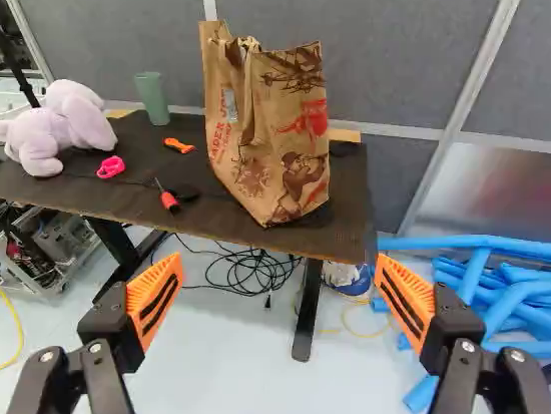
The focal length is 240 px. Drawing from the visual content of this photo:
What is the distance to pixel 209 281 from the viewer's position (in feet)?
3.620

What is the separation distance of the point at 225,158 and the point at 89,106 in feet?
1.395

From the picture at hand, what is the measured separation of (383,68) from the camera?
74.8 centimetres

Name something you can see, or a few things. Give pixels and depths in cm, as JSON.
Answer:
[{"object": "purple plush toy", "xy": [58, 129], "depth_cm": 66.4}, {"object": "dark table", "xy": [81, 191], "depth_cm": 61.9}, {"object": "bucket", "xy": [347, 277], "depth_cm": 91.7}, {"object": "brown paper bag", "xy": [267, 131], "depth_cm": 43.5}]

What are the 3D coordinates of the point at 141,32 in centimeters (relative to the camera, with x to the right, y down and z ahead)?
(-47.6, -62.2, 86.3)

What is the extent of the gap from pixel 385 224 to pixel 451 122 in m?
0.521

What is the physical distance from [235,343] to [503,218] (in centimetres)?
120.7

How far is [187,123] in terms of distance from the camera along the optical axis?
93.1 centimetres

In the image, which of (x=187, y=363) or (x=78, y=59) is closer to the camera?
(x=187, y=363)

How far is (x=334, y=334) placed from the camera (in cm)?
91.5

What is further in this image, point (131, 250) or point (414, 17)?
point (131, 250)

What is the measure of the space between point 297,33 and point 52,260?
1.326 m

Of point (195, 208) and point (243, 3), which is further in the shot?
point (243, 3)

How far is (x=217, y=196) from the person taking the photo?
60.0cm

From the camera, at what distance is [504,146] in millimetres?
799

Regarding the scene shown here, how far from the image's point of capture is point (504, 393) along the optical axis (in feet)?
0.312

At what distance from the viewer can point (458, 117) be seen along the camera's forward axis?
776mm

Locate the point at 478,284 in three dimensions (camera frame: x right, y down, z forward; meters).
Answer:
(0.893, 0.339, 1.017)
